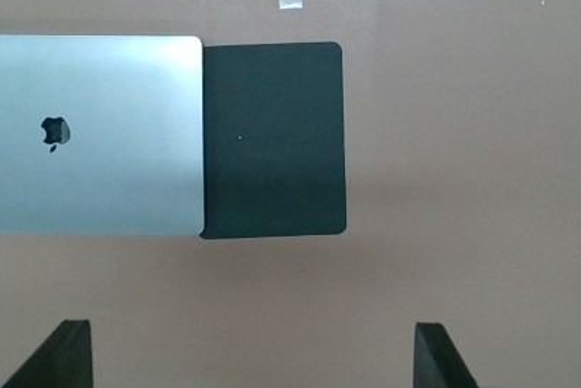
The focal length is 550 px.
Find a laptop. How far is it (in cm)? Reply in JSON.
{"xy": [47, 135], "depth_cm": 56.9}
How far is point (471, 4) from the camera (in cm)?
57.1
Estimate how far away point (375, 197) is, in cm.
59.4
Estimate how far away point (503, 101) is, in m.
0.583
